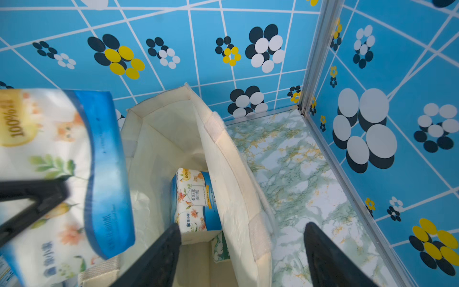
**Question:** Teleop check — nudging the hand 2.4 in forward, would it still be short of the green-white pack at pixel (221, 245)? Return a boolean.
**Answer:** True

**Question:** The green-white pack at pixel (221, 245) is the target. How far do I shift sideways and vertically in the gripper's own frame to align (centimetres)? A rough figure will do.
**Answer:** Left: 4 cm, down: 24 cm.

